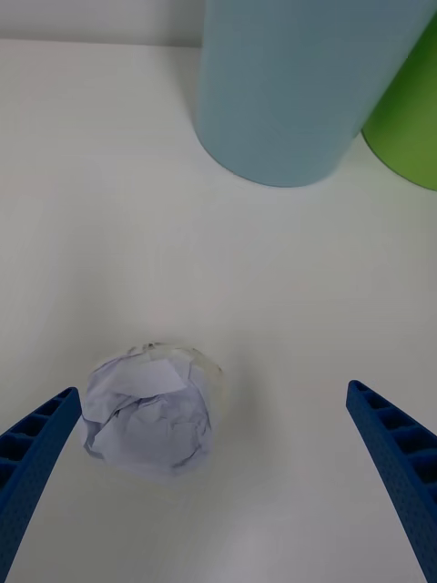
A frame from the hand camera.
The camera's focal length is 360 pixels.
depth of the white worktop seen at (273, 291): 27.0 cm
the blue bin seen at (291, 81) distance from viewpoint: 23.0 cm
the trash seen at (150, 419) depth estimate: 15.5 cm
